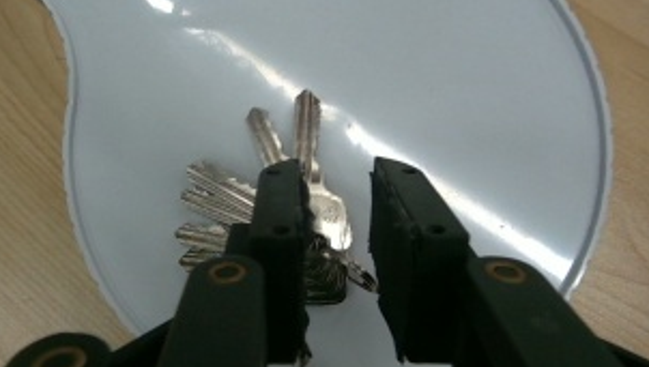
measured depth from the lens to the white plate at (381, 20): 0.15 metres
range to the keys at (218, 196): 0.15 metres
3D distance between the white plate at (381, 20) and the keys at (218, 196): 0.08 metres
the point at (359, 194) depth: 0.15 metres
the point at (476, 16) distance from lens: 0.15 metres
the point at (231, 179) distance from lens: 0.15 metres
